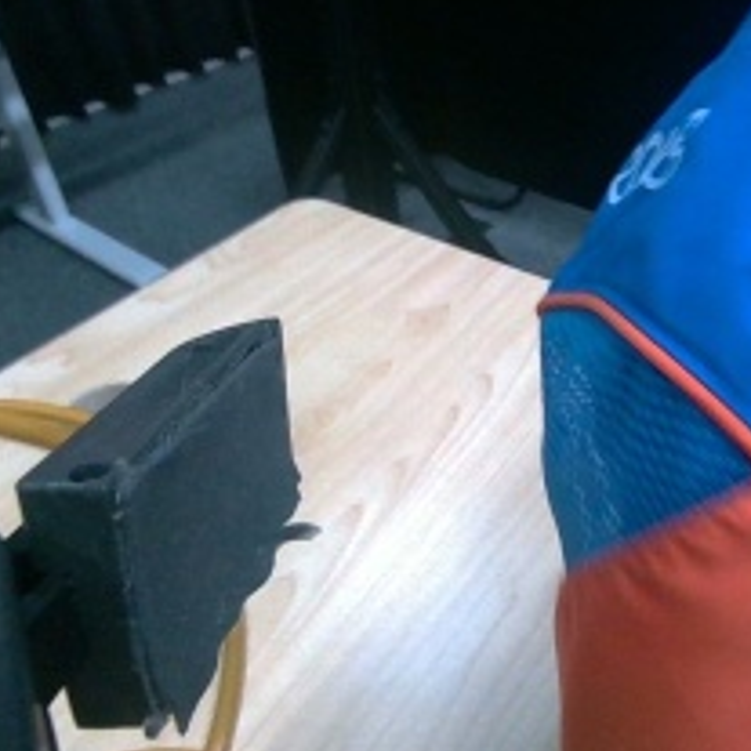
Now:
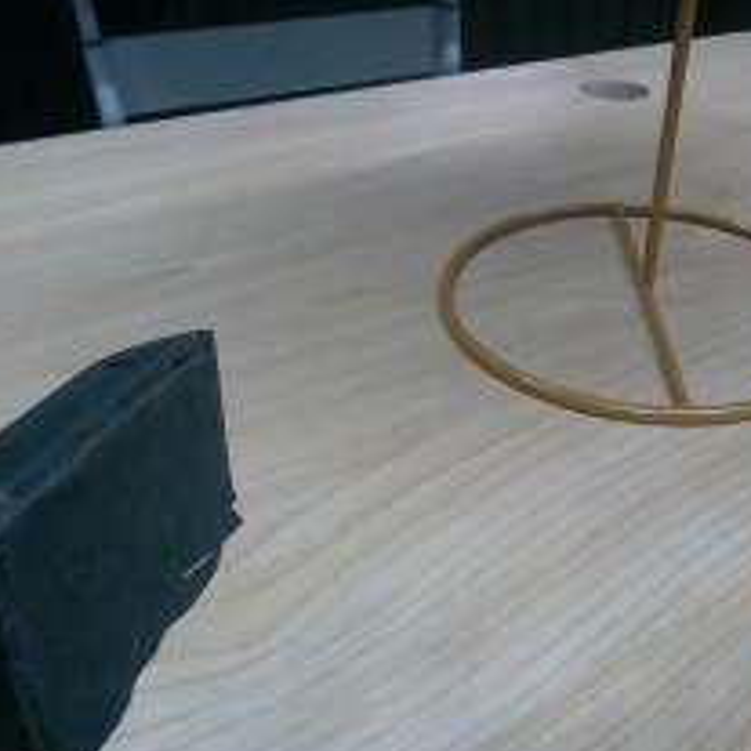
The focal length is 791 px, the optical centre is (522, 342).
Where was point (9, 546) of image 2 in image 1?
on the gripper
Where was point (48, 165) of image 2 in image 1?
out of view
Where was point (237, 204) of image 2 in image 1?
out of view
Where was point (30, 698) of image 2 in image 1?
on the gripper
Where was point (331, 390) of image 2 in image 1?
out of view
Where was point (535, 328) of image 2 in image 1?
out of view
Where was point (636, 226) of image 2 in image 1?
out of view
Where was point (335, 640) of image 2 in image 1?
out of view
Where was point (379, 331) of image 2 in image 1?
out of view
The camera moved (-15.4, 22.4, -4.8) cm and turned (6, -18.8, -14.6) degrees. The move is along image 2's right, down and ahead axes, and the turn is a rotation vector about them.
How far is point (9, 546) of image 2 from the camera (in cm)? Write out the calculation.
Match in image 1: it moves with the camera, so can't triangulate
Depth ≈ 5.5 cm
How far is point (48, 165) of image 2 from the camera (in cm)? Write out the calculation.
Match in image 1: out of view, so can't triangulate
Depth ≈ 41.0 cm
